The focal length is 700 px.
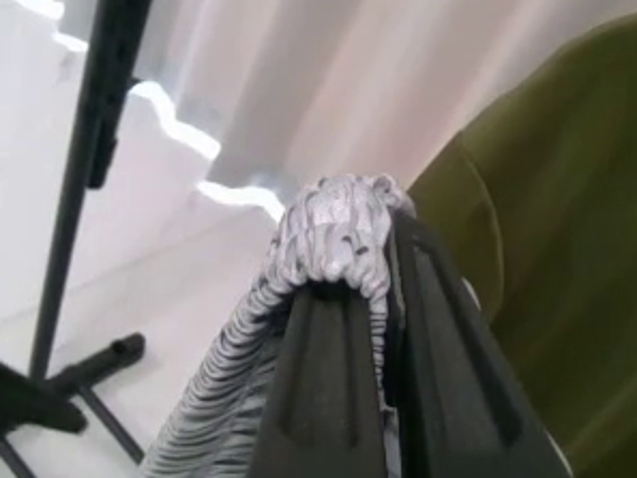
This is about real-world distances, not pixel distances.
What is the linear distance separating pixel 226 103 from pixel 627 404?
3.844 feet

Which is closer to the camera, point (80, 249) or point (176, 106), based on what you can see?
point (80, 249)

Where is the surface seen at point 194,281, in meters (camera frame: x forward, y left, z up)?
(1.270, 0.227, -0.079)

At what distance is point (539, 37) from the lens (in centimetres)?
101.8

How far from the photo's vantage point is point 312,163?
1.384 m

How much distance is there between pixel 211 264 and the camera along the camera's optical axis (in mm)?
1318

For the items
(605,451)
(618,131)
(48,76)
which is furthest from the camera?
(48,76)

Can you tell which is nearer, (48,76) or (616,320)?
(616,320)

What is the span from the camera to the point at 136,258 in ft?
4.123

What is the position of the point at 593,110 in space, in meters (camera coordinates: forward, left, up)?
(0.292, -0.115, 0.054)

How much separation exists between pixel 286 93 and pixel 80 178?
26.94 inches

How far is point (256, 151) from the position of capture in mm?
1422

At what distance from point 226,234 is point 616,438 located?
1043mm

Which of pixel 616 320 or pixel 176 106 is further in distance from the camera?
pixel 176 106

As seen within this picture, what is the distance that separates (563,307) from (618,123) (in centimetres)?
10.8

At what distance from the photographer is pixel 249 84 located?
4.367 feet

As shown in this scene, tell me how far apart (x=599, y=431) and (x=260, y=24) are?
42.29 inches

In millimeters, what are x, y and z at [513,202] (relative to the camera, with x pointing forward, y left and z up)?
(315, -88, 16)

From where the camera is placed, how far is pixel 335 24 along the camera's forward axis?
1.237 metres

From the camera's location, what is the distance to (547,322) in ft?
1.216

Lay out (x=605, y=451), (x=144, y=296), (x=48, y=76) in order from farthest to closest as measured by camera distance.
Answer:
(x=48, y=76) → (x=144, y=296) → (x=605, y=451)

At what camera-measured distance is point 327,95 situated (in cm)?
131.0

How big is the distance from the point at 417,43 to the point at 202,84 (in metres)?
0.516
